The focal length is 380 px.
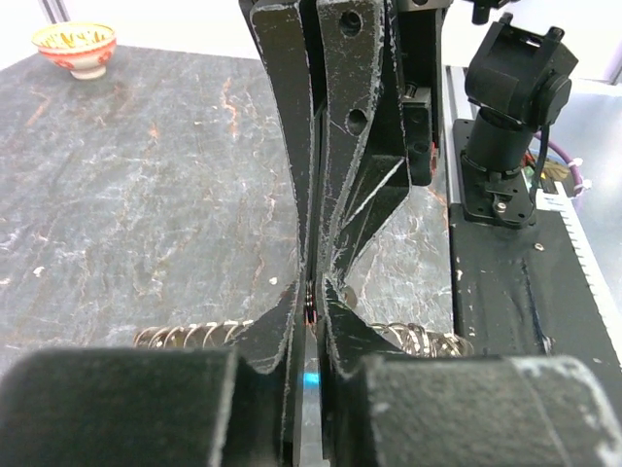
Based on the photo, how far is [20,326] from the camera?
0.937 feet

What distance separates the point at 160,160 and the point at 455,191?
0.336m

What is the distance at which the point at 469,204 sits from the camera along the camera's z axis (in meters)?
0.387

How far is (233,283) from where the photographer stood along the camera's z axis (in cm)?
32.1

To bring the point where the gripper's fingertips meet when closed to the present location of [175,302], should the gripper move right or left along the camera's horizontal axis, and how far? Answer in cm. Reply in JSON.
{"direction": "left", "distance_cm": 11.2}

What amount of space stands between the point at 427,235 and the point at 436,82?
0.224 metres

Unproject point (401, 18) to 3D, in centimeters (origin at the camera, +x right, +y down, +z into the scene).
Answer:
(3.2, -8.0, 14.1)

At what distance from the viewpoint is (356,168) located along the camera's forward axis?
14.7cm

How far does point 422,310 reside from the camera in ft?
1.008

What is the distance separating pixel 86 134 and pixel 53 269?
0.227 metres

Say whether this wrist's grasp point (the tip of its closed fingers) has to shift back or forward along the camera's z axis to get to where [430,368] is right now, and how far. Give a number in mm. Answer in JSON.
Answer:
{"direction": "back", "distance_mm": 110}

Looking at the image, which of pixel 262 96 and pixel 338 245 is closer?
pixel 338 245

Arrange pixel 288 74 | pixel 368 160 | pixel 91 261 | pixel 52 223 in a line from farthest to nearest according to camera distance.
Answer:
pixel 52 223, pixel 91 261, pixel 368 160, pixel 288 74

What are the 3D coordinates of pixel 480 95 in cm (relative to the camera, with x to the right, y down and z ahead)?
(15.9, -13.5, 36.8)

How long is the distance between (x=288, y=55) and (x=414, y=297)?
23.1 cm

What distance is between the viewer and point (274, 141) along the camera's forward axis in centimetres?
47.7

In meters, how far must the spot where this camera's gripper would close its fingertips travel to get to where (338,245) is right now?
0.021

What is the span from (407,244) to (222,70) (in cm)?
45.7

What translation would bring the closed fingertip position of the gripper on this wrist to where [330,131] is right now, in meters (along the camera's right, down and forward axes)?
(0.007, -0.058, -0.004)

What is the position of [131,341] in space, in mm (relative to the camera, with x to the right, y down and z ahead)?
(-137, 79, 281)

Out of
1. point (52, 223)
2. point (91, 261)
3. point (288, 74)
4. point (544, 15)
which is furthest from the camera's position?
point (544, 15)

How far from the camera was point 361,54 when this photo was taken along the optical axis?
12.8 centimetres

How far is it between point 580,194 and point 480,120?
0.142 m

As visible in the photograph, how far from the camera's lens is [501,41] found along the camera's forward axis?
0.343m

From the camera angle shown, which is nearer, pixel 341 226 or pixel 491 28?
pixel 341 226

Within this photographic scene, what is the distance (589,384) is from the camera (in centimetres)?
3.2

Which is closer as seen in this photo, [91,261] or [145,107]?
[91,261]
